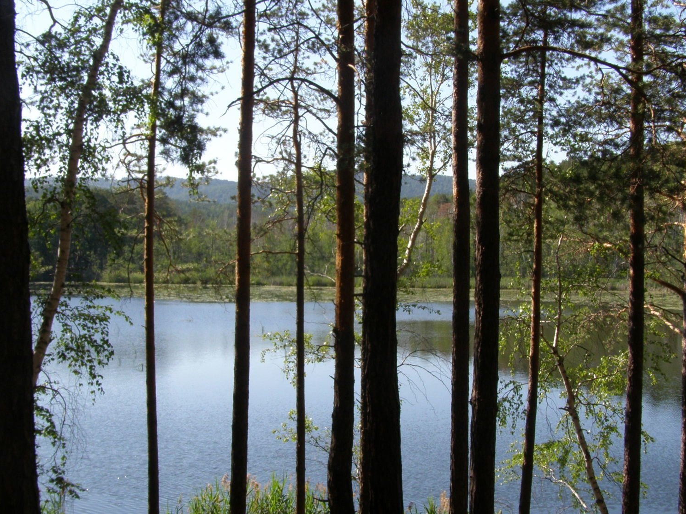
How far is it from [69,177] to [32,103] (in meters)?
0.96

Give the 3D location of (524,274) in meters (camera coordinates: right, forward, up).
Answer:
(2.86, 11.28, -0.29)

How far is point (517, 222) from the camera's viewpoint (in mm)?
9392

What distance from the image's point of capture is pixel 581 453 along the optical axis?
11.2 metres

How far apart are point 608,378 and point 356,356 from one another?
468 centimetres

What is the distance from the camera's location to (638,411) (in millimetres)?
7327

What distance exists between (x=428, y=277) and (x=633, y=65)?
637 cm

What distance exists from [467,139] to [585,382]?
19.5ft

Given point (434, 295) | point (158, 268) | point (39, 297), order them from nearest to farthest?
1. point (39, 297)
2. point (158, 268)
3. point (434, 295)

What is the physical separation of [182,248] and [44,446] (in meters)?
6.15

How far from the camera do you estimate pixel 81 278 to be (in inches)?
290

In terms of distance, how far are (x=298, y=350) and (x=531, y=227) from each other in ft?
11.4

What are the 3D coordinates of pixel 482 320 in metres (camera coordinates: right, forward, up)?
(1.12, 5.74, -0.51)

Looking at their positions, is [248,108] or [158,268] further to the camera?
[158,268]

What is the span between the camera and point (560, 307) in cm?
1063

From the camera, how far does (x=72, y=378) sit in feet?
60.2

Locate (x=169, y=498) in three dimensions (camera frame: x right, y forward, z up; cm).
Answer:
(-288, 1158, -400)

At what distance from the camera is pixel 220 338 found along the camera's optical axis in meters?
29.7

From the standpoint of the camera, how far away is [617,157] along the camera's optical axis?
6.95 metres

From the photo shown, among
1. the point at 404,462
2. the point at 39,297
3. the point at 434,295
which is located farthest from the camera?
the point at 434,295

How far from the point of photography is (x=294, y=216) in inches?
382

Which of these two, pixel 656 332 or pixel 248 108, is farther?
pixel 656 332

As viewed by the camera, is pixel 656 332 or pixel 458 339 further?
pixel 656 332
